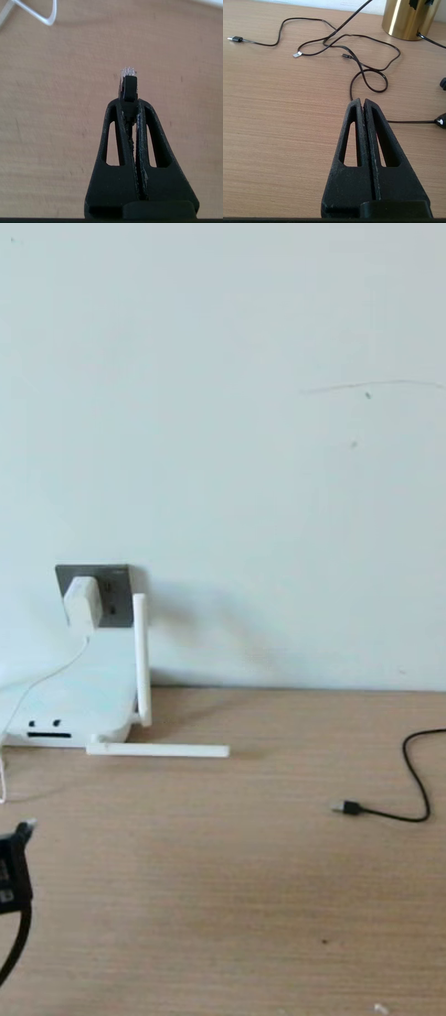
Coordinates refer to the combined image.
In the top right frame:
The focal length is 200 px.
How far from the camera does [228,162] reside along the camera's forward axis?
274 millimetres

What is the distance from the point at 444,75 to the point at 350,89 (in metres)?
0.207

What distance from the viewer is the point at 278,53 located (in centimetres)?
41.9

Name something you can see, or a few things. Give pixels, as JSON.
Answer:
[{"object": "loose thin black cables", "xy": [363, 71]}]

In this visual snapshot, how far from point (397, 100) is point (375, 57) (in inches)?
4.93

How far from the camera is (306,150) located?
0.288m

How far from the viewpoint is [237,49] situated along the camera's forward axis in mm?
422

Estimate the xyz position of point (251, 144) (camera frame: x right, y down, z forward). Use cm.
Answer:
(-11.9, 4.7, 29.2)

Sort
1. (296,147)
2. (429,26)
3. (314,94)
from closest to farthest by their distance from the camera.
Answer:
(296,147) → (314,94) → (429,26)

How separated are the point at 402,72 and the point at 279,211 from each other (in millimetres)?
327

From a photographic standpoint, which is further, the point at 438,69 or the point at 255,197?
the point at 438,69

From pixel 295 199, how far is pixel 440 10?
22.34 inches

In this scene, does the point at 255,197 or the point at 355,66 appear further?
the point at 355,66

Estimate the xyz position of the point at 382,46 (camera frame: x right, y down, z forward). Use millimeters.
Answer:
(110, -149, 450)

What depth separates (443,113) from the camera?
0.341m

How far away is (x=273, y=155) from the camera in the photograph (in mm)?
281

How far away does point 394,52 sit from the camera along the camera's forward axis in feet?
1.441

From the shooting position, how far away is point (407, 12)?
16.66 inches
